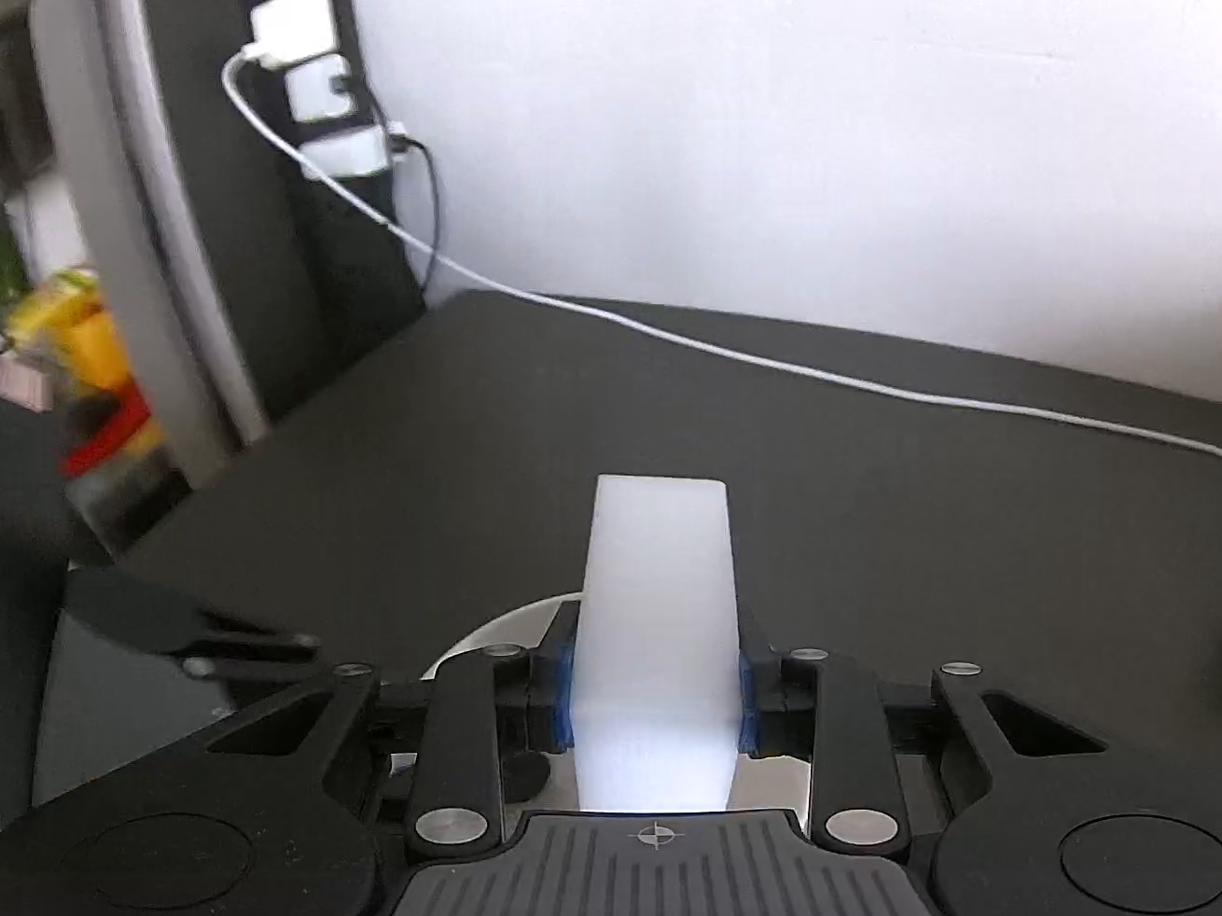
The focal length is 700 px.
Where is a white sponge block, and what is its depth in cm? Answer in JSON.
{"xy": [657, 688], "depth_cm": 10.2}
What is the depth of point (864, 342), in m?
0.411
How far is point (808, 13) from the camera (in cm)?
31.9
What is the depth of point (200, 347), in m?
0.421
